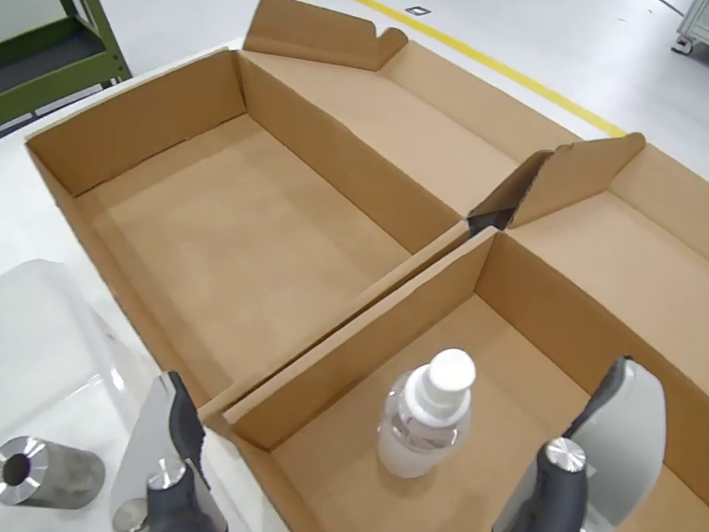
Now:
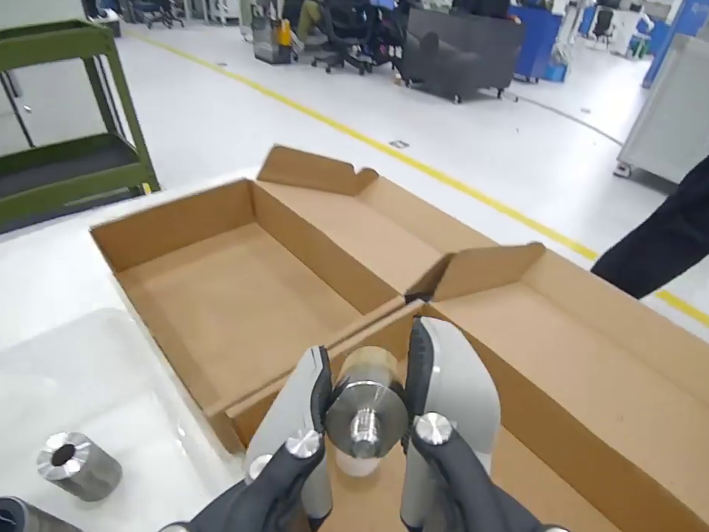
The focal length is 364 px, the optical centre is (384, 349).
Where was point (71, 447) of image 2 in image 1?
[24, 458]
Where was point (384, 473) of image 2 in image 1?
[441, 472]
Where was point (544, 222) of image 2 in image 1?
[589, 107]
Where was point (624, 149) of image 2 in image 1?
[686, 19]
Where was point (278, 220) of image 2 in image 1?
[276, 110]
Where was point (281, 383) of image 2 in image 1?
[300, 364]
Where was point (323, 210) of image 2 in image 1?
[338, 91]
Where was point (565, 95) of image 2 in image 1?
out of view
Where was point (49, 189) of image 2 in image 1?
[5, 94]
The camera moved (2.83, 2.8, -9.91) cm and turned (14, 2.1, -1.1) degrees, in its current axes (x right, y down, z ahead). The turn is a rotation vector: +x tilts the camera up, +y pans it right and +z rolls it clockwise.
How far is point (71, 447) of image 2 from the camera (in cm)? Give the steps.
In image 1: (24, 458)
Lens distortion: too large to triangulate
Estimated depth ≈ 26.2 cm
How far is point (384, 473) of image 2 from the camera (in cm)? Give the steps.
In image 1: (441, 472)
Lens distortion: small
Corrected for the turn = (441, 472) rotated by (-14, -2.1, 1.1) degrees = (430, 583)
Disparity in y = 583 − 473 = 110 px
Pixels from centre = 583 − 349 = 234 px
Depth = (focal length × move down − pixels from centre × move ahead) ÷ disparity = (364 × 2.8 − 234 × (-9.91)) ÷ 110 = (1019.2 − (-2318.94)) ÷ 110 = 3338.14 ÷ 110 = 30.3 cm
